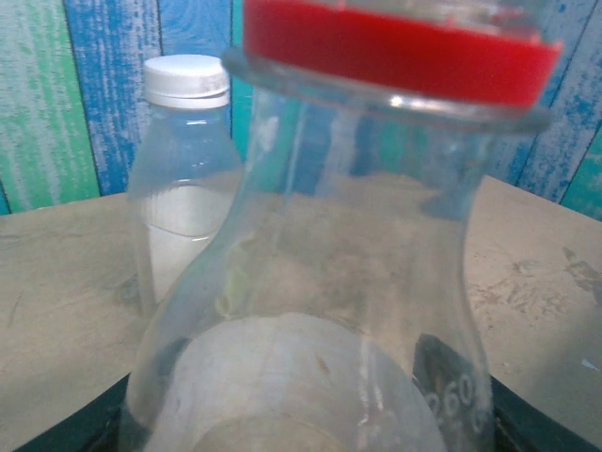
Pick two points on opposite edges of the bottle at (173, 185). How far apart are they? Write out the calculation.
True size ≈ 6.0 cm
Opposite edges: (130, 180), (233, 194)
Size in the image = √((233 − 130)² + (194 − 180)²) = 104 px
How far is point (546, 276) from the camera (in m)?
0.415
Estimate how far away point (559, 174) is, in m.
0.639
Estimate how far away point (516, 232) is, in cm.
49.8
